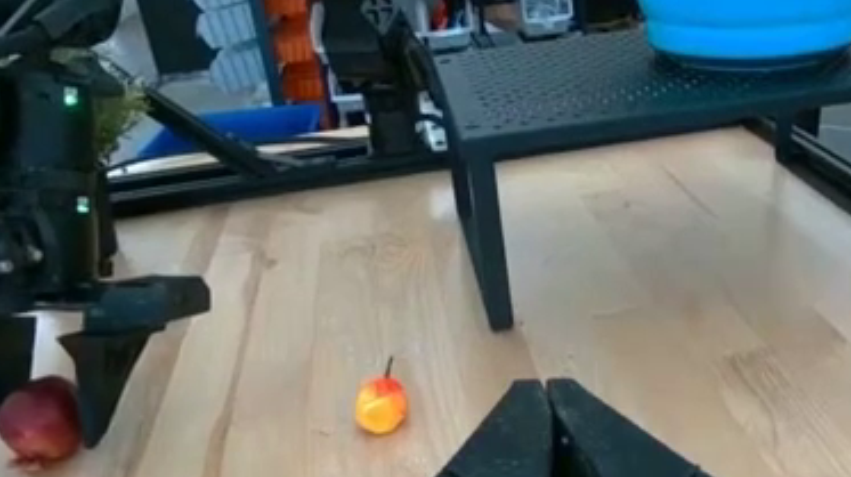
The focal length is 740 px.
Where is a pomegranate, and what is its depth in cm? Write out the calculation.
Position in the image: (37, 418)
Opposite edges: (26, 383), (57, 462)
Size in pixels = √((57 - 26)² + (462 - 383)²) = 85 px
Actual size ≈ 4.8 cm
Distance from the camera = focal length · actual size / size in pixels = 740 · 4.8 / 85 = 41.8 cm
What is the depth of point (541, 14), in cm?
230.0
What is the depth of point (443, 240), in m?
0.620
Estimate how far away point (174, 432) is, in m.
0.435
